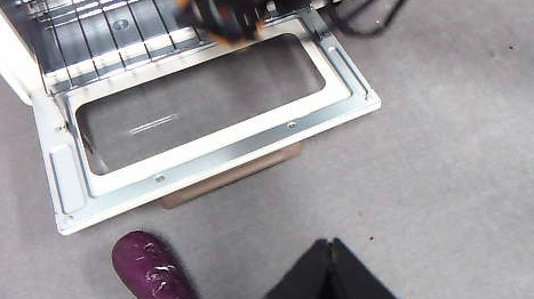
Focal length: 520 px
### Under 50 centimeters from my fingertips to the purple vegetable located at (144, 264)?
Yes.

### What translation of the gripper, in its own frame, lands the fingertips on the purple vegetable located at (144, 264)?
14.4 centimeters to the left / 15.5 centimeters down / 24.6 centimeters forward.

